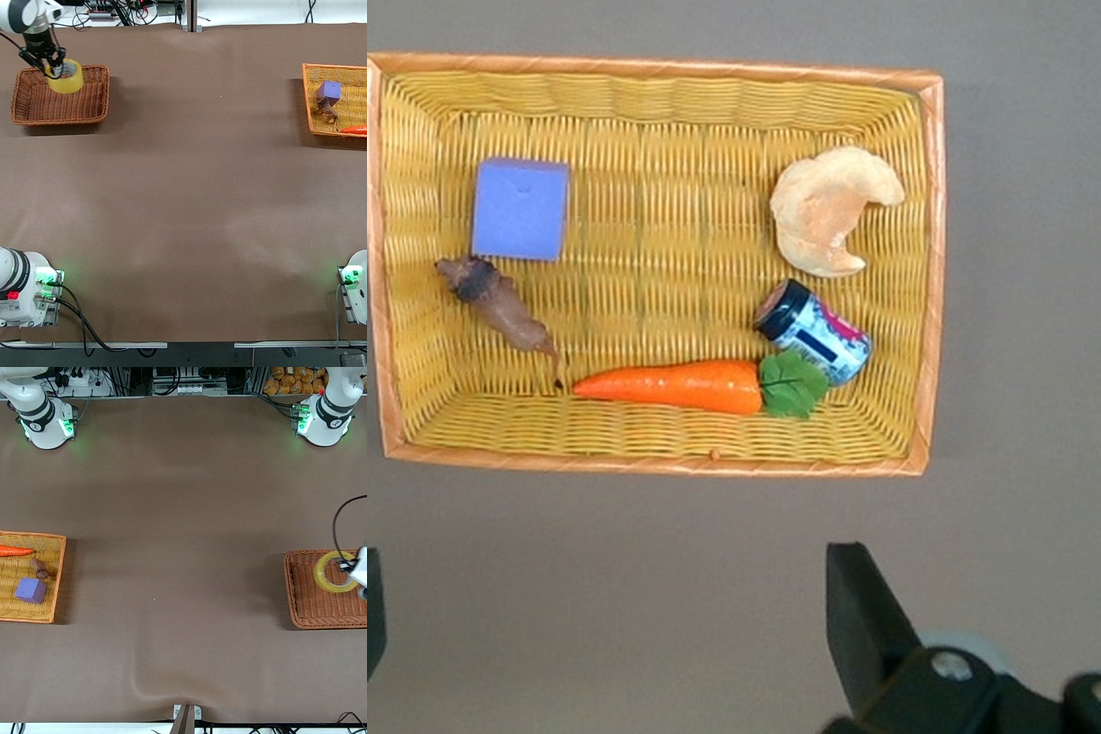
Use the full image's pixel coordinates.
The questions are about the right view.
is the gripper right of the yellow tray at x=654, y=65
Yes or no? no
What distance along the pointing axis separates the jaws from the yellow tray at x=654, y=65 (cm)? 34.5 cm
